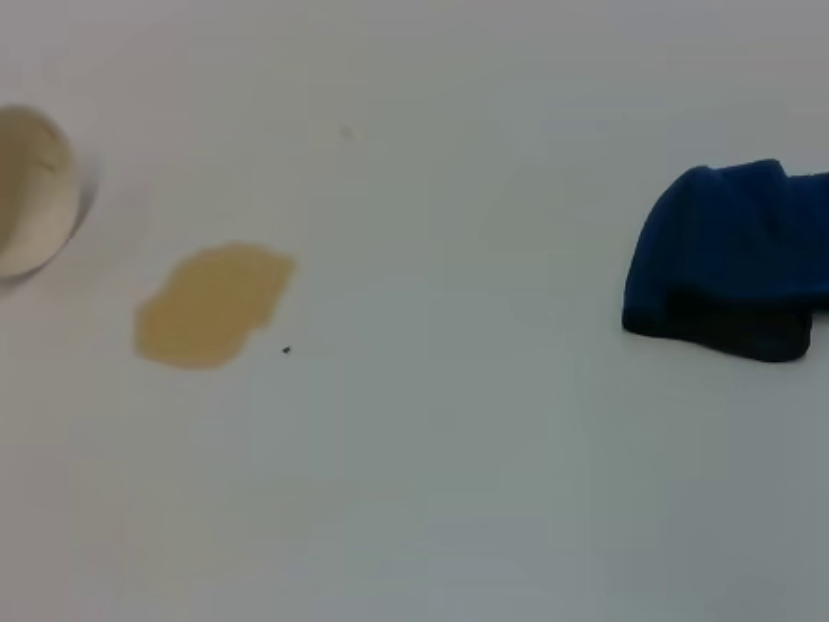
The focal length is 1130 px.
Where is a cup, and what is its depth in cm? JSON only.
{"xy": [15, 191], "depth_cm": 64.6}
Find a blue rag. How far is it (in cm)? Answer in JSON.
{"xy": [745, 262], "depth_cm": 60.9}
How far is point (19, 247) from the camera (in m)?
0.65
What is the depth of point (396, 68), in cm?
72.4
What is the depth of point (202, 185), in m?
0.67
